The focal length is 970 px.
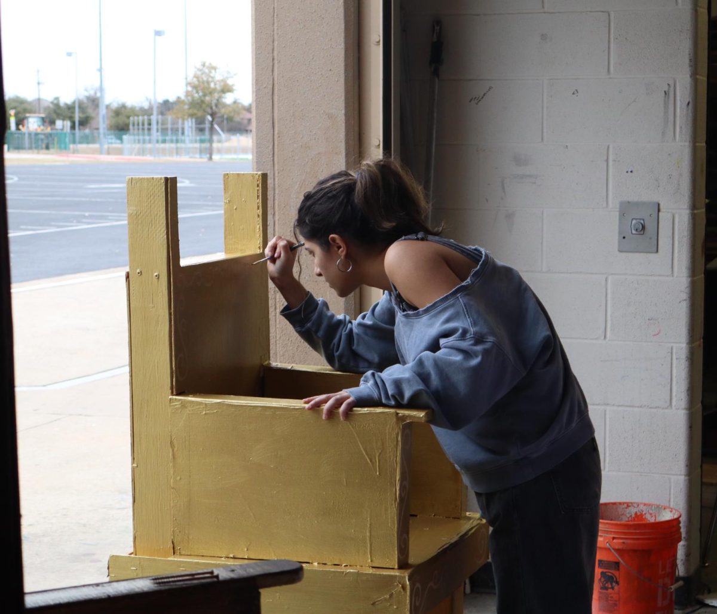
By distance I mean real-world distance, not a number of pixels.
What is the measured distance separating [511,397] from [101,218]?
15829 millimetres

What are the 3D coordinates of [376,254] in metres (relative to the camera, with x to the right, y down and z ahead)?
(0.04, -0.11, 2.07)

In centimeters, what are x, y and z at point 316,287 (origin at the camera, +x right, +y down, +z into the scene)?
(-13, -6, 310)

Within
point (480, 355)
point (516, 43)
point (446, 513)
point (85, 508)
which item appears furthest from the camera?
point (85, 508)

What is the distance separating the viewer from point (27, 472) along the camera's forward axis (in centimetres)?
497

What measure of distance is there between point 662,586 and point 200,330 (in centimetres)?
194

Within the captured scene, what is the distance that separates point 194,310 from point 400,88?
1.56 m

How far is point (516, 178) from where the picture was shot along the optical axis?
131 inches

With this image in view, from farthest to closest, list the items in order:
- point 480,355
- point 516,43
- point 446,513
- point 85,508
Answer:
point 85,508
point 516,43
point 446,513
point 480,355

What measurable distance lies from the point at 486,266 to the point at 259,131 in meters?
1.40

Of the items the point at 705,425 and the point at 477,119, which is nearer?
the point at 477,119

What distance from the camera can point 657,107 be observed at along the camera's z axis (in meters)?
3.17

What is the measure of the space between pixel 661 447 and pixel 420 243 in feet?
5.77

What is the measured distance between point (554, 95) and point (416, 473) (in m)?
1.57

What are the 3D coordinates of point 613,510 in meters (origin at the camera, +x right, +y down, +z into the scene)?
(0.85, 0.68, 3.22)

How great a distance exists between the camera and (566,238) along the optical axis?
10.8 ft

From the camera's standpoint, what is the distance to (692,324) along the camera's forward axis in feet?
10.6

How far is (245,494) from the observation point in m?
1.82

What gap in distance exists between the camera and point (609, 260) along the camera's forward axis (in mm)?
3270

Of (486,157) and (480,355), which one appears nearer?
(480,355)

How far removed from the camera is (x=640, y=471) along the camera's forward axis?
3334 mm

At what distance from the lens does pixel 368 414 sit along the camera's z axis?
1.72m

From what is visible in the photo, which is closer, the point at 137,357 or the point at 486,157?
the point at 137,357
